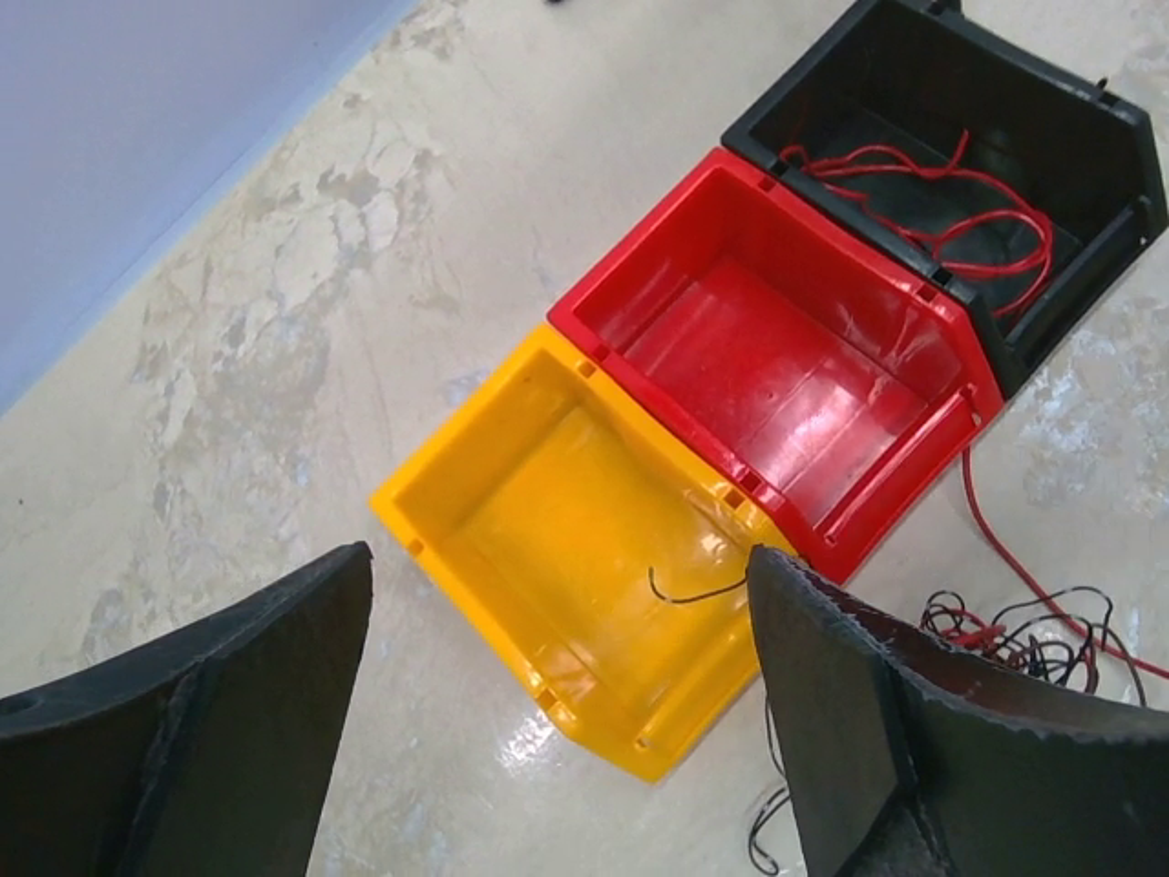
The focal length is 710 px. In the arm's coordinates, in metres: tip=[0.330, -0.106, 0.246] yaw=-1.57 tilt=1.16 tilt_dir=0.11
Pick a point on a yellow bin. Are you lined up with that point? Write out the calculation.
Yellow bin: at (541, 503)
Going straight down, the gripper lands at: (678, 624)
Error right in the image ≈ -0.072 m
Error up in the image ≈ 0.065 m
Image right, in the arm's axes = (cos(yaw), sin(yaw)) = (cos(-1.57), sin(-1.57)) = (0.001, -1.000)
Image up, in the arm's axes = (-sin(yaw), cos(yaw)) = (1.000, 0.001)
Move = error right × image right + error up × image up = -0.072 × (0.001, -1.000) + 0.065 × (1.000, 0.001) = (0.065, 0.072) m
Target = tip + move = (0.330, -0.106) + (0.065, 0.072) = (0.395, -0.034) m
Length of the move = √(0.065² + 0.072²) = 0.097 m
Lined up (within 0.02 m)? 0.097 ≥ 0.02, so no
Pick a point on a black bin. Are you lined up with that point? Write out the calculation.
Black bin: at (903, 73)
Going straight down, the gripper lands at: (678, 624)
Error right in the image ≈ 0.134 m
Error up in the image ≈ 0.278 m
Image right, in the arm's axes = (cos(yaw), sin(yaw)) = (cos(-1.57), sin(-1.57)) = (0.001, -1.000)
Image up, in the arm's axes = (-sin(yaw), cos(yaw)) = (1.000, 0.001)
Move = error right × image right + error up × image up = 0.134 × (0.001, -1.000) + 0.278 × (1.000, 0.001) = (0.278, -0.134) m
Target = tip + move = (0.330, -0.106) + (0.278, -0.134) = (0.608, -0.240) m
Length of the move = √(0.278² + (-0.134)²) = 0.309 m
Lined up (within 0.02 m)? 0.309 ≥ 0.02, so no
